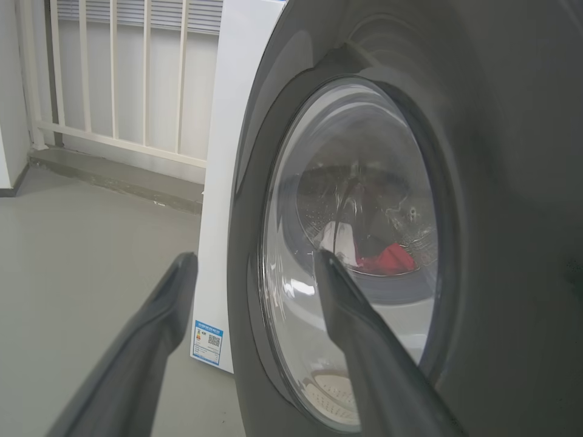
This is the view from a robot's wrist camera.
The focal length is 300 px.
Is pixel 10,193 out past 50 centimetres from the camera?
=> Yep
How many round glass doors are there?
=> There is one round glass door.
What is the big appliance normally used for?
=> Washing clothes
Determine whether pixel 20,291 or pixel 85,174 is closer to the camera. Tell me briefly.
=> Pixel 20,291 and pixel 85,174 differ in depth, and the closer of them is pixel 20,291.
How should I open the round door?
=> Make sure the machine has stopped, then pull the door gently by its edge.
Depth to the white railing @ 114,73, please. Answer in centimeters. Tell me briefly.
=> The z-distance from the camera to the white railing @ 114,73 is 118.2 centimetres.
